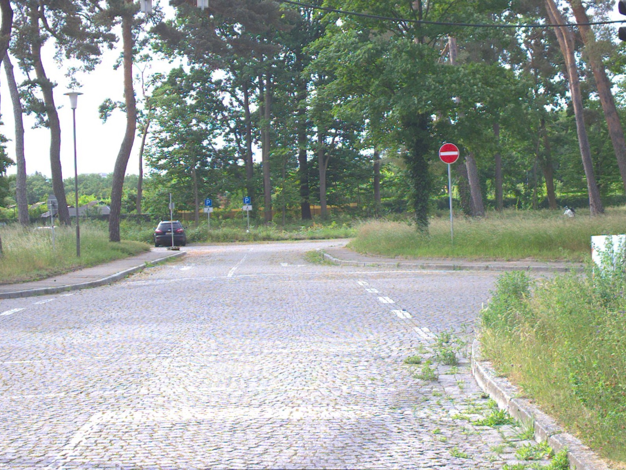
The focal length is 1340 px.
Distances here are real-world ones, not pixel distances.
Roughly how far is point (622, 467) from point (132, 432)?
3561 millimetres

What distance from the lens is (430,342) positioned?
50.7 feet

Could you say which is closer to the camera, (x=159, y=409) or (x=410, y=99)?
(x=159, y=409)

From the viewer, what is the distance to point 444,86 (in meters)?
40.7

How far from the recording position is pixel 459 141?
43.3m

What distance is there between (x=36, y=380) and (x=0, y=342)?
4.47 m

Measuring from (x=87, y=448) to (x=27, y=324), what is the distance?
11.0 meters

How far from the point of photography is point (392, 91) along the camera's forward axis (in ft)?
141

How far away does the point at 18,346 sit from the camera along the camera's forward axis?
16.4 m

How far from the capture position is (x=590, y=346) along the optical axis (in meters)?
10.3

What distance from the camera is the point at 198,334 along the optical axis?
1696cm

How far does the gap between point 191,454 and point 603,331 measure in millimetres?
3241

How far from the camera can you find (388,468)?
320 inches

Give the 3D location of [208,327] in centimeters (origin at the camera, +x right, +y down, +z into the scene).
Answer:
(-141, 124, 1810)

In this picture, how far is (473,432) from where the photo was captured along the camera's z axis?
955 centimetres

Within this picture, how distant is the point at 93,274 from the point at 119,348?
21.5 m

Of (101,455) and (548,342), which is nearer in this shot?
(101,455)

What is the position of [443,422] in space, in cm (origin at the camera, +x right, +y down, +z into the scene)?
(97, 138, 996)

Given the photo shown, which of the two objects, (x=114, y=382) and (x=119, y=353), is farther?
(x=119, y=353)

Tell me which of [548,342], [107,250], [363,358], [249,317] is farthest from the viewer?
[107,250]

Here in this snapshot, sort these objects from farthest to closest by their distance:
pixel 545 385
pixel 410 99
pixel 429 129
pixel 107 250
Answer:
pixel 107 250 > pixel 429 129 > pixel 410 99 > pixel 545 385

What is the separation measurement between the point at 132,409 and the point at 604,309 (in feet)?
13.0

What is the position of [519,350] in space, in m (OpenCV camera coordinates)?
(1.79, 1.00, 11.69)
